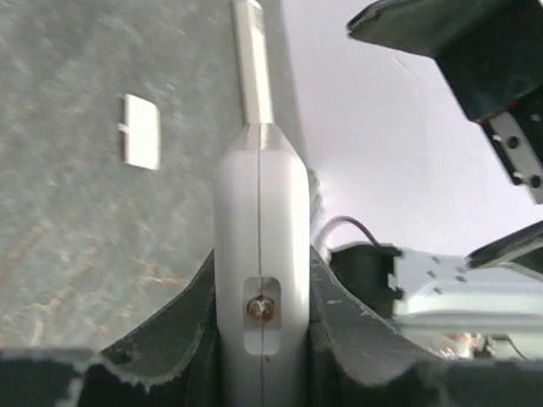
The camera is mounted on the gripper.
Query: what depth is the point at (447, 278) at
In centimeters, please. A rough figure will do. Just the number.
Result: 53
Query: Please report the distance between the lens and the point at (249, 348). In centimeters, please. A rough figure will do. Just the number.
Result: 9
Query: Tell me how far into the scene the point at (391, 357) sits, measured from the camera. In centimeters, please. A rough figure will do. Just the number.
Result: 7
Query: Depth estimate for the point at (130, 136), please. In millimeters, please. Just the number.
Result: 350
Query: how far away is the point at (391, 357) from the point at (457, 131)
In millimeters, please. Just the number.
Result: 772
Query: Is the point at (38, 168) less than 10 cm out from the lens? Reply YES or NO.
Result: NO
